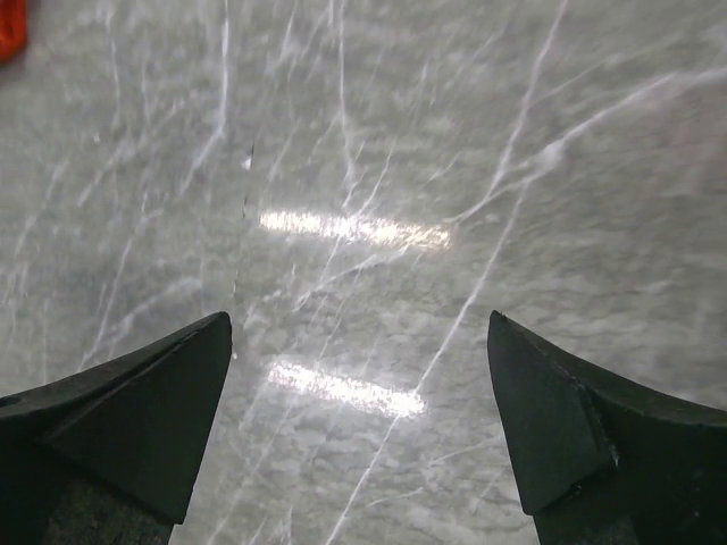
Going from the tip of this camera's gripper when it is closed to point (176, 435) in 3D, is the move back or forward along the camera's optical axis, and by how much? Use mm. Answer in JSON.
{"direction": "back", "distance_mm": 39}

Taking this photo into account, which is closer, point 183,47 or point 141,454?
point 141,454

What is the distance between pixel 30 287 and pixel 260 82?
0.324m

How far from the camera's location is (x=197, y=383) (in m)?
0.122

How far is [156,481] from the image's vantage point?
0.328ft

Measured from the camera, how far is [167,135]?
397 mm

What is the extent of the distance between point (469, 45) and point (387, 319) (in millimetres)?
200

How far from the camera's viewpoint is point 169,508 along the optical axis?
10.7 centimetres

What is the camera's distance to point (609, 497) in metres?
0.072

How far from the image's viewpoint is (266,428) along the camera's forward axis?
1.165 feet

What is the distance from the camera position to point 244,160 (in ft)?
1.208

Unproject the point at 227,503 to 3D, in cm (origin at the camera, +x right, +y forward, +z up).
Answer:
(-12.0, 36.6, -19.3)

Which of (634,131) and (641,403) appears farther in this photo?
(634,131)

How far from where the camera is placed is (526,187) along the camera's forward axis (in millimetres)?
294

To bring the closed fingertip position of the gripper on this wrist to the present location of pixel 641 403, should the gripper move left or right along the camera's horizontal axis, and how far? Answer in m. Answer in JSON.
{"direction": "right", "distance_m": 0.051}

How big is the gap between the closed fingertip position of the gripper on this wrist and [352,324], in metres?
0.184

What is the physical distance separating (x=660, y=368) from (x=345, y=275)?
212 millimetres

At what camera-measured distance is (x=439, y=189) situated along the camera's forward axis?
0.313m

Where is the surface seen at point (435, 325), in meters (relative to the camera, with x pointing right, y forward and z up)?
(0.044, 0.312, -0.038)

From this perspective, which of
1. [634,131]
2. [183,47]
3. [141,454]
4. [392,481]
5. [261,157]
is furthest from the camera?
[183,47]

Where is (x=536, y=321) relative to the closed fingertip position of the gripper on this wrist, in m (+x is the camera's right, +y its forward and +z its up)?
(0.112, 0.140, -0.015)

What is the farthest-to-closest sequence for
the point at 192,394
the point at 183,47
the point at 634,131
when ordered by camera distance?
1. the point at 183,47
2. the point at 634,131
3. the point at 192,394

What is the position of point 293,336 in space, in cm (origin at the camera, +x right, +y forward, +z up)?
(-6.2, 34.9, -5.2)

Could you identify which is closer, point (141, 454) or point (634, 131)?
point (141, 454)

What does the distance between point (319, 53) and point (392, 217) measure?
0.144 meters

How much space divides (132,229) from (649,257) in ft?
1.358

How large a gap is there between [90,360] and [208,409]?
0.369m
